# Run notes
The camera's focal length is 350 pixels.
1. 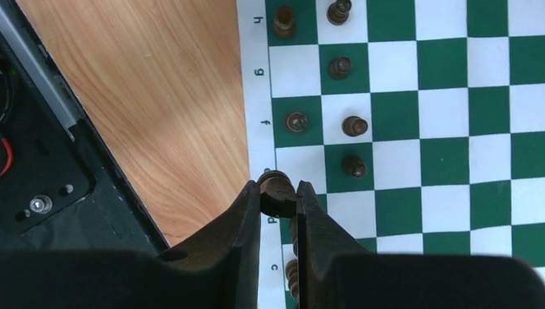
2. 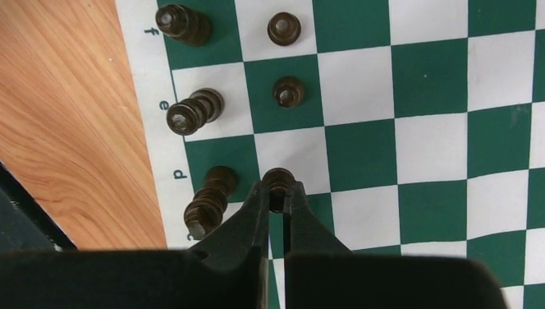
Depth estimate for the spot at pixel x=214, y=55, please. 176 millimeters.
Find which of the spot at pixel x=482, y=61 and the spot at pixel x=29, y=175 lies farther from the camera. The spot at pixel x=29, y=175.
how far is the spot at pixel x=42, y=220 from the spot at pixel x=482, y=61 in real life 253 millimeters.
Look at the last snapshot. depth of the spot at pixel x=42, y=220 208 millimeters.
